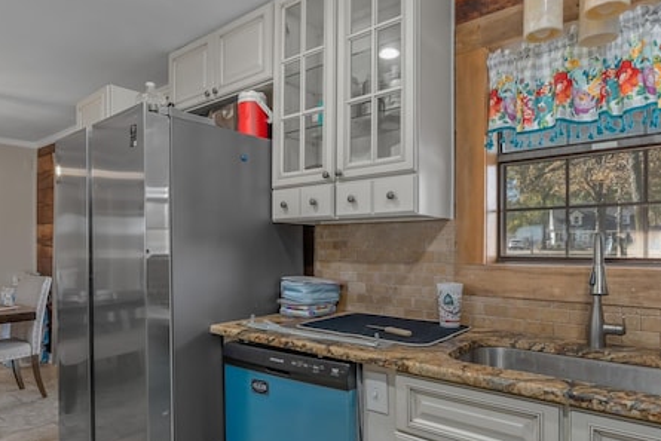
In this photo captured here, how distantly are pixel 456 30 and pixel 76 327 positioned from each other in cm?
220

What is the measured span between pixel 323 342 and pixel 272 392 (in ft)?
1.04

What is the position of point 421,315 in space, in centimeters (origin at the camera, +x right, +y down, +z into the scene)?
(42, 45, 210)

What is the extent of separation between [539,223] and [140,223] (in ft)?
5.35

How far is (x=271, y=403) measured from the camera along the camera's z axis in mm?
1698

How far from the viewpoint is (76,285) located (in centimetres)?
209

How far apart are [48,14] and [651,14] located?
2.77 meters

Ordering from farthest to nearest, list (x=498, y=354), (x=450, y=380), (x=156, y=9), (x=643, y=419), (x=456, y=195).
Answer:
1. (x=156, y=9)
2. (x=456, y=195)
3. (x=498, y=354)
4. (x=450, y=380)
5. (x=643, y=419)

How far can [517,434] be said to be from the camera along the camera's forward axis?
1.16 meters

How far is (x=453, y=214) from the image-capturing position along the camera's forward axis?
6.68 feet

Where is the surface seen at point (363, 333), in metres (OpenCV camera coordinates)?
(0.13, 0.44, 1.74)

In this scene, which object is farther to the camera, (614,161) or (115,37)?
(115,37)

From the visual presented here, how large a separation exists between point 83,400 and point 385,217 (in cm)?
162

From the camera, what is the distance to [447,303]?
6.19ft

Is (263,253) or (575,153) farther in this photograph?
(263,253)

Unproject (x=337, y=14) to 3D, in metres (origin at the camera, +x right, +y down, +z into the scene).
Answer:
(0.03, -0.90, 2.07)

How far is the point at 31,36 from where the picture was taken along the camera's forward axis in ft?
8.97

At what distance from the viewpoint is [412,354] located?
4.66ft

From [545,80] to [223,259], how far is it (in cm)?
151

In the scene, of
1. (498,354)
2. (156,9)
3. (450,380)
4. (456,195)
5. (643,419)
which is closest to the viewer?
(643,419)

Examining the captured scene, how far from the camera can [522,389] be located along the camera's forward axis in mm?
1132

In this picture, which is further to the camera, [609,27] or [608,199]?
[608,199]

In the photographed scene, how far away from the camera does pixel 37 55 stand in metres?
3.00
